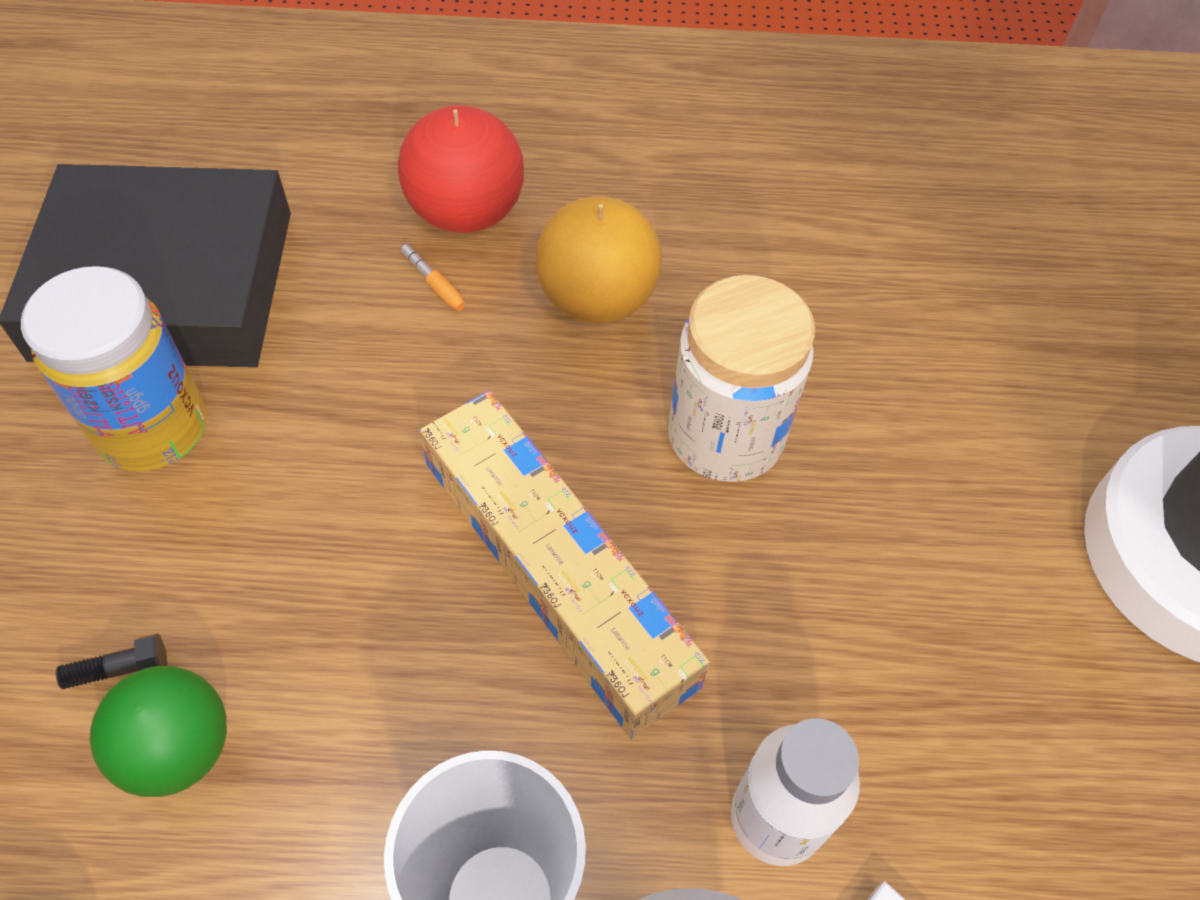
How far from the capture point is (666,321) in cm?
65.2

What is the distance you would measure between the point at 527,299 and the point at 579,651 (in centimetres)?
23.7

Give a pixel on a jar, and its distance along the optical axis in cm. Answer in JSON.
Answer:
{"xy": [114, 367], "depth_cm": 51.6}

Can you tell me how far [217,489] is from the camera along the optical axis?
0.58 metres

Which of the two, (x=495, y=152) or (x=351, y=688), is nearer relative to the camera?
(x=351, y=688)

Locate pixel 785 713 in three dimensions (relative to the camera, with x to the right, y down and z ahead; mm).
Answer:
(90, 127, 528)

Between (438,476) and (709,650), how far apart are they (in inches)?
6.67

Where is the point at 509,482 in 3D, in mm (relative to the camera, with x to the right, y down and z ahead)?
(-45, 16, 547)

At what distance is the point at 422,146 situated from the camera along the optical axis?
633 mm

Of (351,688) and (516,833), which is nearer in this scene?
(516,833)

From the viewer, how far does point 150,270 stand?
61.2 centimetres

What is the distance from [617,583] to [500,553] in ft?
0.22

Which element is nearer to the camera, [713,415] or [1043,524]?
[713,415]

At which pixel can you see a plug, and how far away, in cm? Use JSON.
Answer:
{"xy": [435, 280], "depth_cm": 65.1}

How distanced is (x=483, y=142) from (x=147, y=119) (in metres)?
0.26

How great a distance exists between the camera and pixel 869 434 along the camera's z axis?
61.4 cm

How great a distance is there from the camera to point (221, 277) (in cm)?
61.0

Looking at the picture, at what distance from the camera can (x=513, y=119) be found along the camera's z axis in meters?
0.74

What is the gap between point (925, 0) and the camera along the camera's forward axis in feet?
7.16
